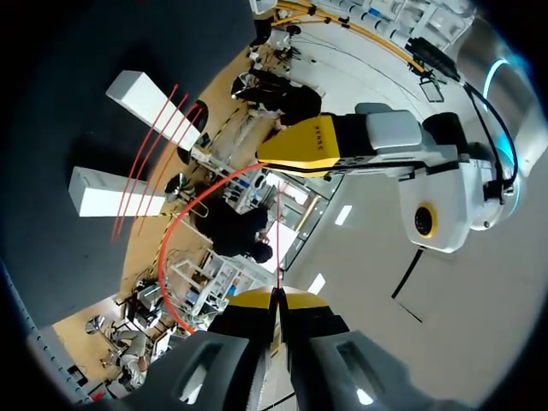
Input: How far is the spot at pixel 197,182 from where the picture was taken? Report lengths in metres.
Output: It's roughly 2.2 m from the lens.
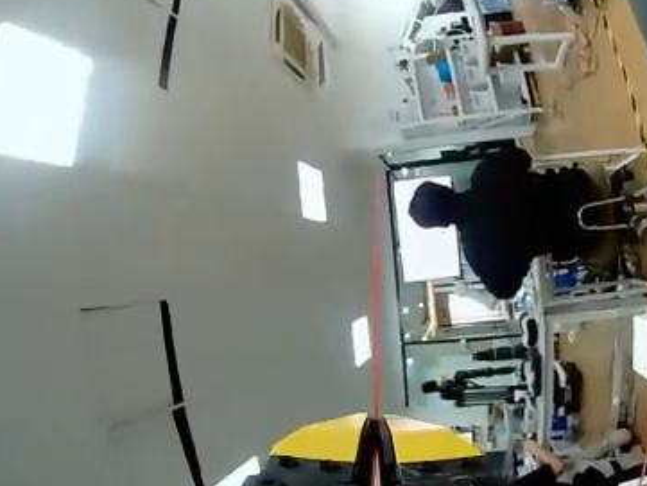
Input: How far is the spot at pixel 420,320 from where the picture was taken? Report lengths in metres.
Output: It's roughly 6.1 m from the lens.
